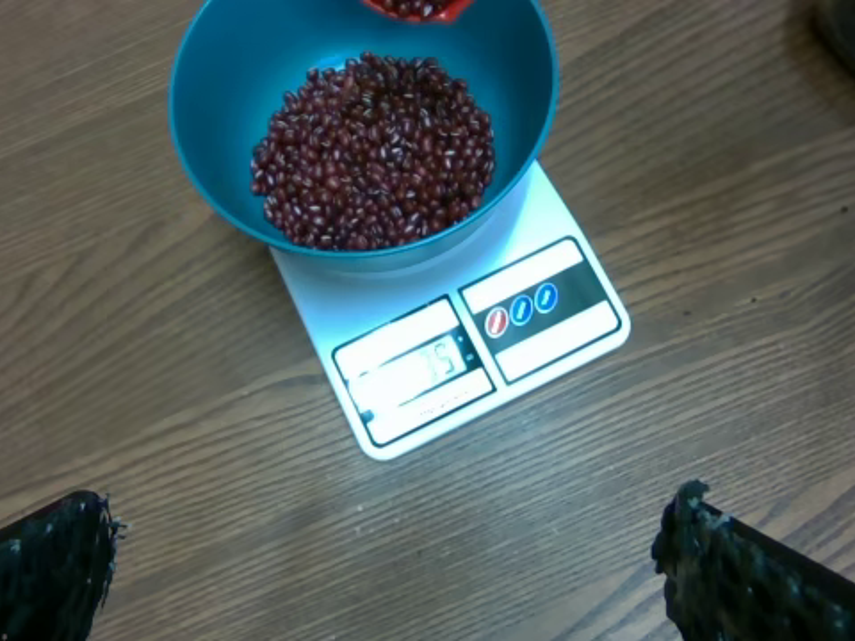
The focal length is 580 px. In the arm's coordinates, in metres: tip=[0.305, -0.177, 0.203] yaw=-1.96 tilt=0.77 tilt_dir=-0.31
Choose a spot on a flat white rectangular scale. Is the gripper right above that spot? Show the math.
Flat white rectangular scale: pixel (472, 385)
Where the gripper would land: (420, 513)
Gap right in the picture ≈ 0.028 m
Gap up in the picture ≈ 0.062 m
Picture right, in the arm's axes = (cos(yaw), sin(yaw)) = (cos(-1.96), sin(-1.96)) = (-0.379, -0.925)
Picture up, in the arm's axes = (-sin(yaw), cos(yaw)) = (0.925, -0.379)
Move = gap right × picture right + gap up × picture up = 0.028 × (-0.379, -0.925) + 0.062 × (0.925, -0.379) = (0.047, -0.049) m
Goal = tip + move = (0.305, -0.177) + (0.047, -0.049) = (0.352, -0.226) m
Distance to move = √(0.047² + (-0.049)²) = 0.068 m
Lined up (within 0.02 m)? 0.068 ≥ 0.02, so no
